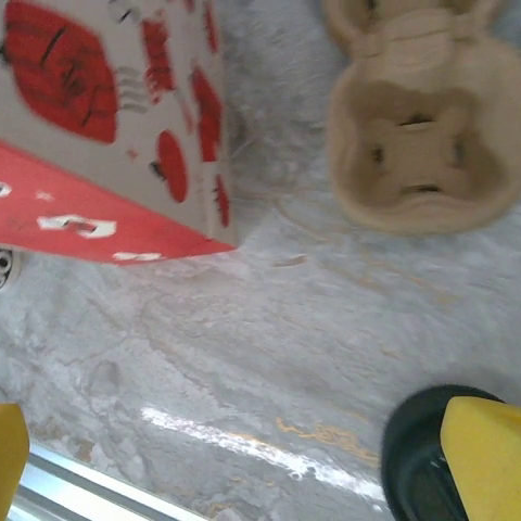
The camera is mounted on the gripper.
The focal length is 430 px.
<question>Turn this photo upside down. Is the gripper then to the left or right of the brown cup carrier?
[A] left
[B] right</question>
<answer>[B]</answer>
<question>Pushing the brown cup carrier from its left side in the image, would it travel toward the edge or the middle of the photo?
[A] the edge
[B] the middle</question>
<answer>[A]</answer>
